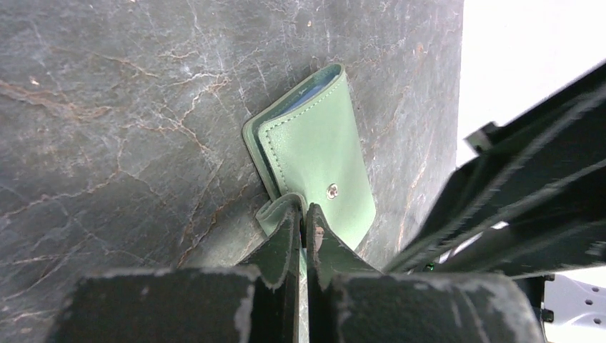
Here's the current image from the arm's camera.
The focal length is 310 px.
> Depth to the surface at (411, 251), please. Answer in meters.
0.138 meters.
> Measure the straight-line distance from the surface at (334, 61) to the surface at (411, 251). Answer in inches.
4.7 inches.
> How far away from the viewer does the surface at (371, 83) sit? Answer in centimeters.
23.7 centimeters.
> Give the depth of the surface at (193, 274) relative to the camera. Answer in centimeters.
3.4 centimeters.
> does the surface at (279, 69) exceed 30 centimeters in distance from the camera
No.
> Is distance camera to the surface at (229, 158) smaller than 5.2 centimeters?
No.
